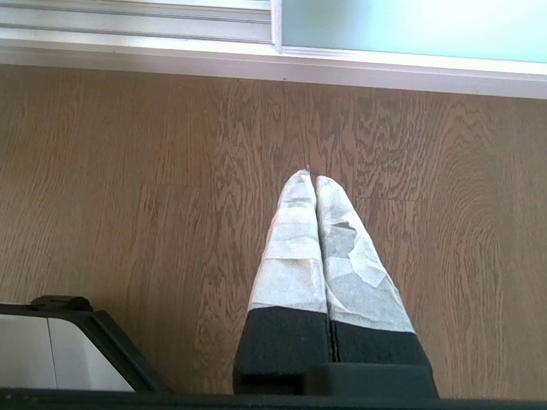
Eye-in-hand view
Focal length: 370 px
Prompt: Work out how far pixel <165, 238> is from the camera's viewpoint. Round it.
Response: About 25 in.

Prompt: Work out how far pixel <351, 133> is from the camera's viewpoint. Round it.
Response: About 27 in.

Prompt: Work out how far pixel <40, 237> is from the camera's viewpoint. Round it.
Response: About 25 in.

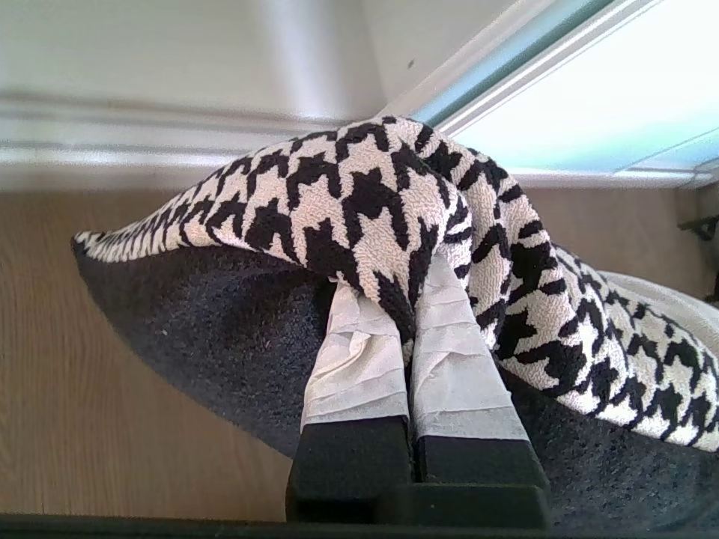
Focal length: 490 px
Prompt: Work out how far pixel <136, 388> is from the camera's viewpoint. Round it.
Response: About 30 in.

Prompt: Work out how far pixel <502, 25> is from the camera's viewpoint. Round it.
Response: About 25 in.

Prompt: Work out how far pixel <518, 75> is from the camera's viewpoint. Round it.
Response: About 26 in.

